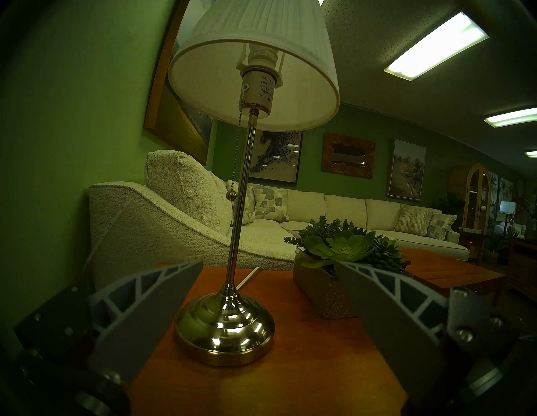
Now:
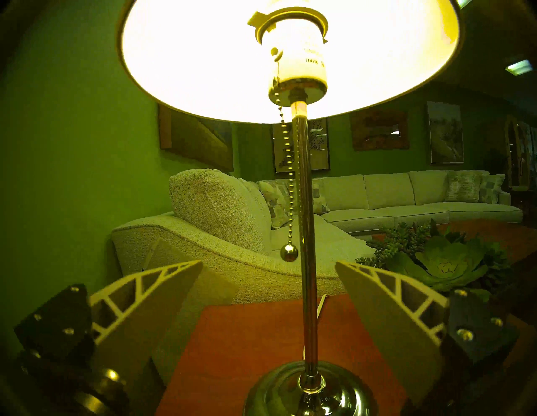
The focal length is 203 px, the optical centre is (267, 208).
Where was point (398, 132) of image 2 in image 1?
[363, 162]
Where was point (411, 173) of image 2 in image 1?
[367, 201]
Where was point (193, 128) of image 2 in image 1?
[176, 116]
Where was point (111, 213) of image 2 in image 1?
[91, 172]
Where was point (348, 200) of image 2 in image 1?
[307, 214]
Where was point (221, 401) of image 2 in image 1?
hidden
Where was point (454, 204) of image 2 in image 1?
[402, 234]
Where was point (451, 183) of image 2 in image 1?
[402, 215]
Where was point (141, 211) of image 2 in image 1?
[115, 177]
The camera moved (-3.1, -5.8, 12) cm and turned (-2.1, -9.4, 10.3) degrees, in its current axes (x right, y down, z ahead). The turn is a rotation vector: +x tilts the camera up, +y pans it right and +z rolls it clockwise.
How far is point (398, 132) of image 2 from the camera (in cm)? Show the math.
In image 1: (363, 162)
Lens distortion: too large to triangulate
Estimated depth ≈ 275.3 cm
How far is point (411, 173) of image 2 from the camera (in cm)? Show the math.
In image 1: (367, 201)
Lens distortion: too large to triangulate
Estimated depth ≈ 259.9 cm
